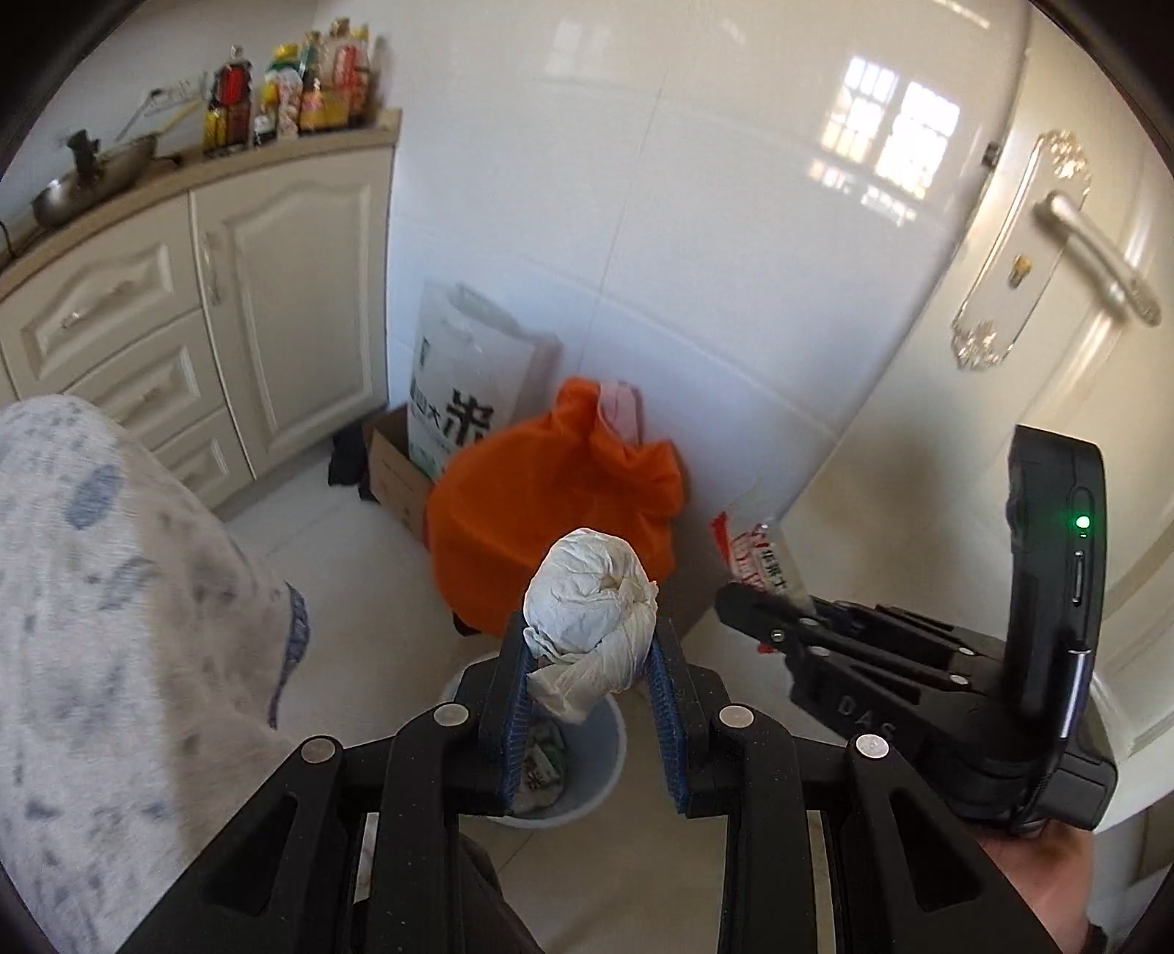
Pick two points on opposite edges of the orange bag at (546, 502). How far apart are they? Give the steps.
True span ≈ 35.4 cm
Endpoints: (428, 544), (676, 458)
Span in the image = √((676 − 428)² + (544 − 458)²) = 262 px
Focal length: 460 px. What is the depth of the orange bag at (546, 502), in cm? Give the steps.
Distance from the camera = focal length × true span / span in the image = 460 × 35.4 / 262 = 62.2 cm
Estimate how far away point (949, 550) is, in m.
0.347
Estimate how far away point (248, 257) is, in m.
0.534
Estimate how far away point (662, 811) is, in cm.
72.3
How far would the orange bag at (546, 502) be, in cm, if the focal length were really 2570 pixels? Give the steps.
Distance from the camera = focal length × true span / span in the image = 2570 × 35.4 / 262 = 347.2 cm
